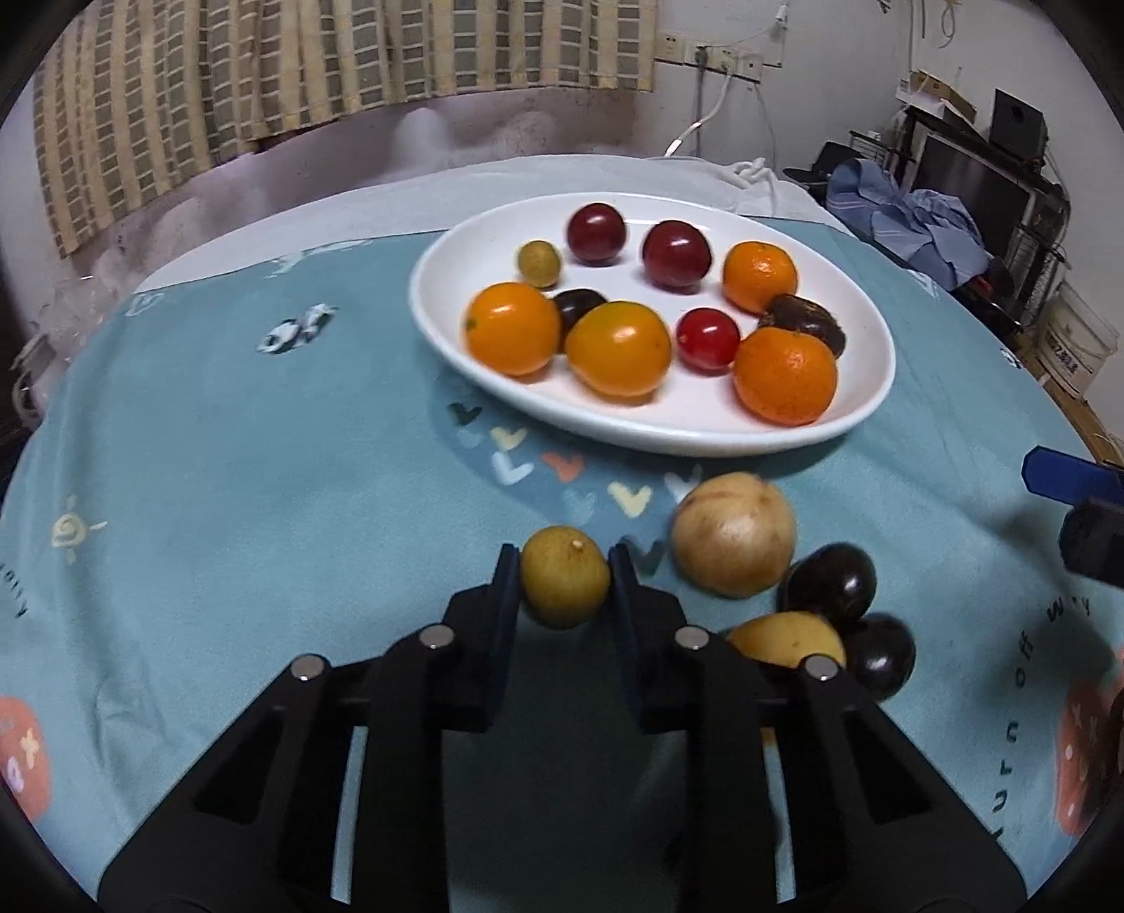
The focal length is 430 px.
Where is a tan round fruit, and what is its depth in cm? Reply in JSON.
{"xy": [563, 569], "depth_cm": 10.6}
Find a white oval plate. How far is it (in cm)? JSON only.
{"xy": [696, 416], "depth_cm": 16.8}
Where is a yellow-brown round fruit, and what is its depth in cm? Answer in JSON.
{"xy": [540, 264], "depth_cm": 22.0}
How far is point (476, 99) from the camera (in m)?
0.689
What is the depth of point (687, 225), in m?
0.217
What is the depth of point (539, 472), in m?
0.153
